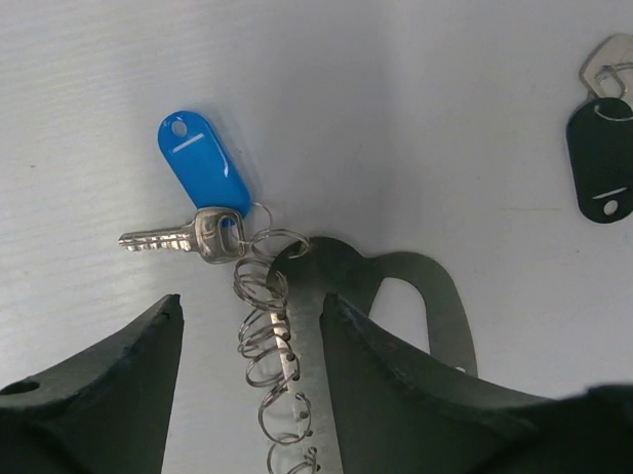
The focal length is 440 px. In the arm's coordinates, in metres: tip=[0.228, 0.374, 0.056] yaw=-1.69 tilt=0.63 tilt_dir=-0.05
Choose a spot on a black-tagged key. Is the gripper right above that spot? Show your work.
Black-tagged key: pixel (603, 144)
Where the gripper would land: (256, 270)
Gap right in the image ~ 0.131 m
Gap up in the image ~ 0.052 m
Image right, in the arm's axes = (cos(yaw), sin(yaw)) = (cos(-1.69), sin(-1.69)) = (-0.119, -0.993)
Image up, in the arm's axes = (-sin(yaw), cos(yaw)) = (0.993, -0.119)
Move = gap right * image right + gap up * image up = 0.131 * (-0.119, -0.993) + 0.052 * (0.993, -0.119) = (0.036, -0.136) m
Goal = tip + move = (0.228, 0.374) + (0.036, -0.136) = (0.264, 0.238) m
Length of the move = sqrt(0.036**2 + (-0.136)**2) = 0.141 m
Lined up (within 0.02 m)? 0.141 >= 0.02, so no
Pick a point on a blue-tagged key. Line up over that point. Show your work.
Blue-tagged key: pixel (201, 164)
Where the gripper would land: (256, 270)
Gap right in the image ~ -0.020 m
Gap up in the image ~ 0.045 m
Image right, in the arm's axes = (cos(yaw), sin(yaw)) = (cos(-1.69), sin(-1.69)) = (-0.119, -0.993)
Image up, in the arm's axes = (-sin(yaw), cos(yaw)) = (0.993, -0.119)
Move = gap right * image right + gap up * image up = -0.020 * (-0.119, -0.993) + 0.045 * (0.993, -0.119) = (0.047, 0.015) m
Goal = tip + move = (0.228, 0.374) + (0.047, 0.015) = (0.275, 0.389) m
Length of the move = sqrt(0.047**2 + 0.015**2) = 0.049 m
Already lined up (within 0.02 m)? 0.049 >= 0.02, so no
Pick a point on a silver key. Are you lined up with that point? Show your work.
Silver key: pixel (204, 236)
Where the gripper would land: (256, 270)
Gap right in the image ~ -0.021 m
Gap up in the image ~ 0.016 m
Image right, in the arm's axes = (cos(yaw), sin(yaw)) = (cos(-1.69), sin(-1.69)) = (-0.119, -0.993)
Image up, in the arm's axes = (-sin(yaw), cos(yaw)) = (0.993, -0.119)
Move = gap right * image right + gap up * image up = -0.021 * (-0.119, -0.993) + 0.016 * (0.993, -0.119) = (0.018, 0.019) m
Goal = tip + move = (0.228, 0.374) + (0.018, 0.019) = (0.246, 0.393) m
Length of the move = sqrt(0.018**2 + 0.019**2) = 0.026 m
Lined up (within 0.02 m)? 0.026 >= 0.02, so no
